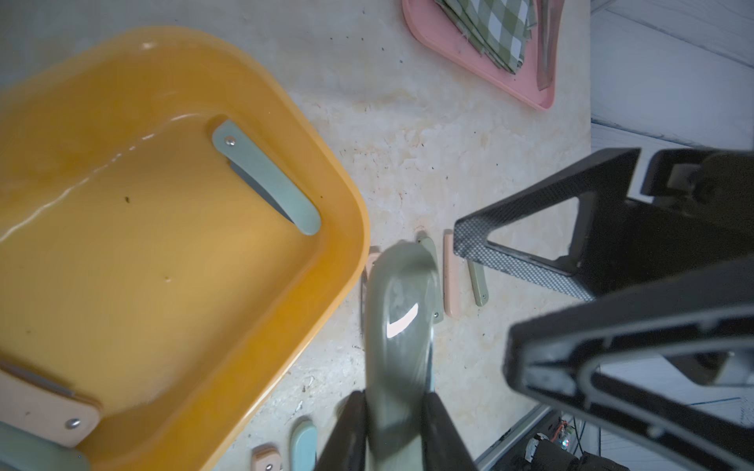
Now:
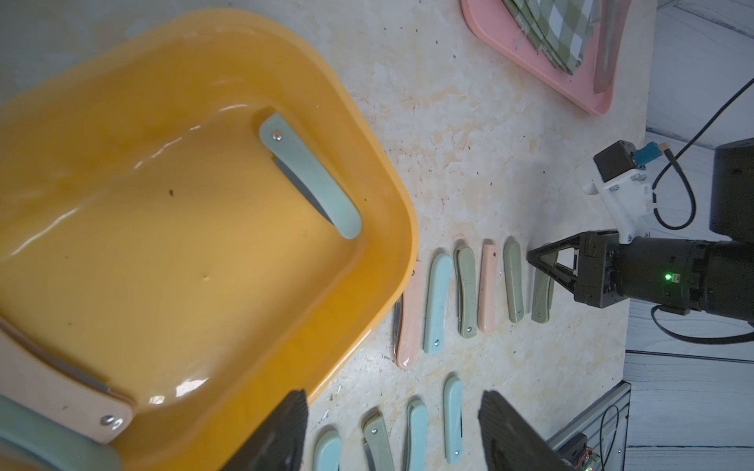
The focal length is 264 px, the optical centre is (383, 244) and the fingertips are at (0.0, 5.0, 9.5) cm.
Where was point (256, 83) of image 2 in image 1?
[204, 93]
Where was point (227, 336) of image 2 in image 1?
[193, 336]
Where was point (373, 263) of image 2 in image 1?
[333, 256]
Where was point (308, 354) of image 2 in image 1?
[272, 344]
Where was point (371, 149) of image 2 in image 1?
[316, 147]
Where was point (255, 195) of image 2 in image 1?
[213, 198]
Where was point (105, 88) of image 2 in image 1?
[49, 100]
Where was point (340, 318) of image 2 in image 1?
[302, 308]
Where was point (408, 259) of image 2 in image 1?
[361, 251]
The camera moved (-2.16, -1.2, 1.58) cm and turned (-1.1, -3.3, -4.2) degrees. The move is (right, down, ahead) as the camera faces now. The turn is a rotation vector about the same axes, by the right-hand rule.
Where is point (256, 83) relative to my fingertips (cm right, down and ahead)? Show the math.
Same point in image 1: (204, 93)
Lens distortion: small
Corrected for the turn = (204, 93) rotated by (1.1, 3.3, 4.2) degrees = (235, 80)
Shift in x = 235 - 256 = -21 px
Pixels from centre = 235 - 383 = -148 px
Depth = (focal length · move right - pixels from centre · move ahead) / shift = (264 · (-2.16) - (-148) · 1.58) / (-21) = (-570.24 - (-233.84)) / (-21) = -336.4 / (-21) = 16.0 cm
Right of the camera ≈ -7.7 cm
Down from the camera ≈ -9.2 cm
Offset = (right, down, depth) - fingertips = (-7.7, -9.2, 16.0) - (0.0, 5.0, 9.5) = (-7.7, -14.2, 6.5) cm
If I closed now, would that point be between the fingertips? no
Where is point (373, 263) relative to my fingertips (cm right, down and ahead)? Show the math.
Same point in image 1: (333, 256)
Lens distortion: small
Corrected for the turn = (333, 256) rotated by (1.1, 3.3, 4.2) degrees = (348, 248)
Shift in x = 348 - 373 = -25 px
Pixels from centre = 348 - 383 = -35 px
Depth = (focal length · move right - pixels from centre · move ahead) / shift = (264 · (-2.16) - (-35) · 1.58) / (-25) = (-570.24 - (-55.3)) / (-25) = -514.94 / (-25) = 20.6 cm
Right of the camera = (x - centre x) · depth / focal length = (373 - 383) · 20.6 / 264 = -0.8 cm
Down from the camera = (y - centre y) · depth / focal length = (263 - 244) · 20.6 / 264 = 1.5 cm
Offset = (right, down, depth) - fingertips = (-0.8, 1.5, 20.6) - (0.0, 5.0, 9.5) = (-0.8, -3.5, 11.1) cm
If I closed now, would that point be between the fingertips? no
